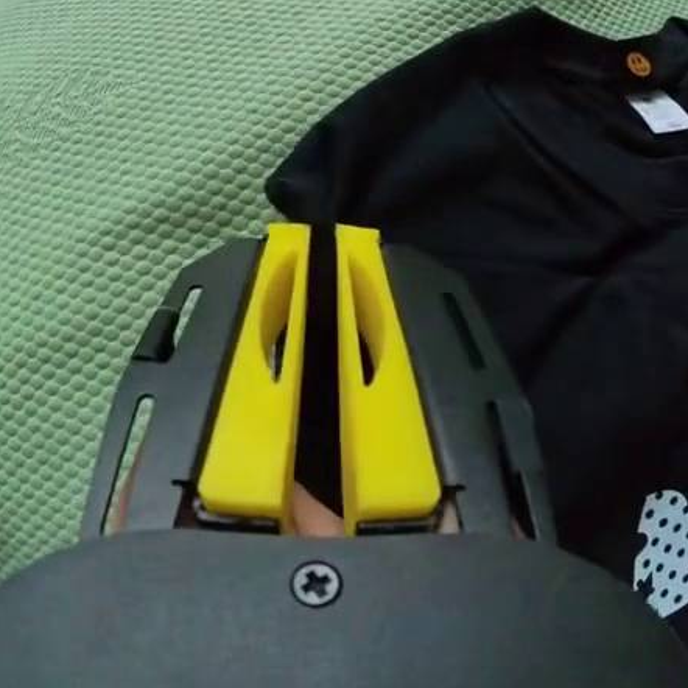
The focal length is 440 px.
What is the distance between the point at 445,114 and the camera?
0.716 ft

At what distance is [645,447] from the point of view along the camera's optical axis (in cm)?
20.0

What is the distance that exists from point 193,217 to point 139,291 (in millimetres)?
46

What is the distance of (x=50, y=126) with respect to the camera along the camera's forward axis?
0.209 meters

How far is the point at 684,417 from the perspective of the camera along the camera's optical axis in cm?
20.5

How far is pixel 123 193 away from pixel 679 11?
0.466 m

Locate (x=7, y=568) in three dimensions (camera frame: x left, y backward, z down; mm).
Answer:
(177, -182, 132)

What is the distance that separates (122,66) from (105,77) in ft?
0.043

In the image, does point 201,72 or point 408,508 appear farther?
point 201,72

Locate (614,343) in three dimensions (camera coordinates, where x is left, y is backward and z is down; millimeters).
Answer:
(-141, -206, 5)

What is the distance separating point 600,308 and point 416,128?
5.54 inches

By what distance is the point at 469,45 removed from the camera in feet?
0.713

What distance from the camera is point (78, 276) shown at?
0.650ft

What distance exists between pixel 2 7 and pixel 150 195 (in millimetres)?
288

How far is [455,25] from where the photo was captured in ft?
0.723

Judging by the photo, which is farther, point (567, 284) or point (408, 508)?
point (567, 284)

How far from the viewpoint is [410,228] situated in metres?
0.212

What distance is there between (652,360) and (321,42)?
0.850ft

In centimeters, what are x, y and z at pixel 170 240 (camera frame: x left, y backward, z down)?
(8.7, -20.3, -4.9)

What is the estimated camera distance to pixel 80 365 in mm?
195
